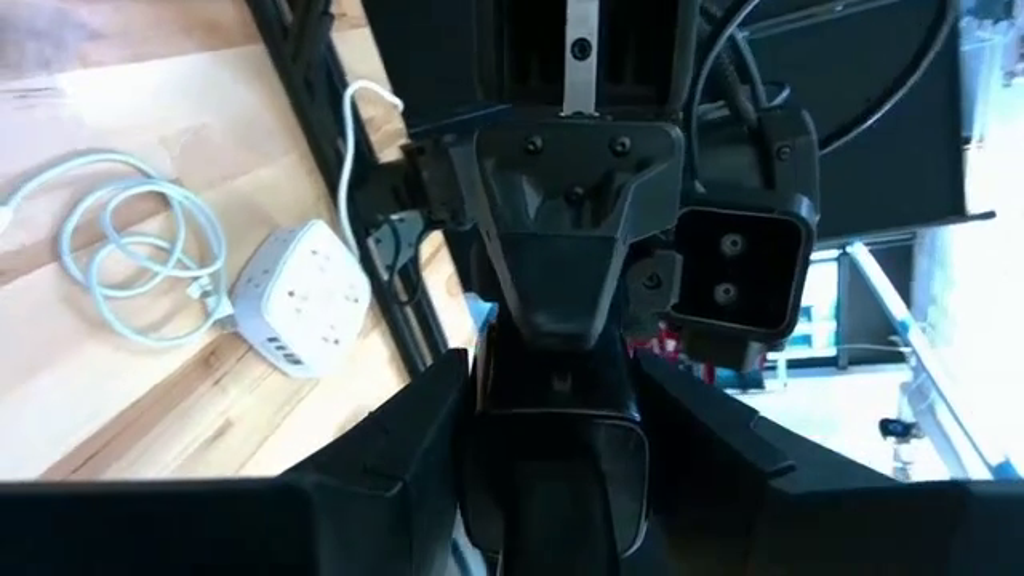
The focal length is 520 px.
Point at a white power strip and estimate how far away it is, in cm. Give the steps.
Location: (300, 296)
Edge pixels: (255, 348), (350, 252)
Size in pixels = √((350 − 255)² + (348 − 252)²) = 135 px
Actual size ≈ 11.3 cm
Depth = focal length × actual size ÷ size in pixels = 520 × 11.3 ÷ 135 = 43.5 cm
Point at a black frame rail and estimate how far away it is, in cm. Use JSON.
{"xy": [317, 90], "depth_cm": 47.8}
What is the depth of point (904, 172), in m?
1.16
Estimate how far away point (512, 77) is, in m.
0.16
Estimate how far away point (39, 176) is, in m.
0.28
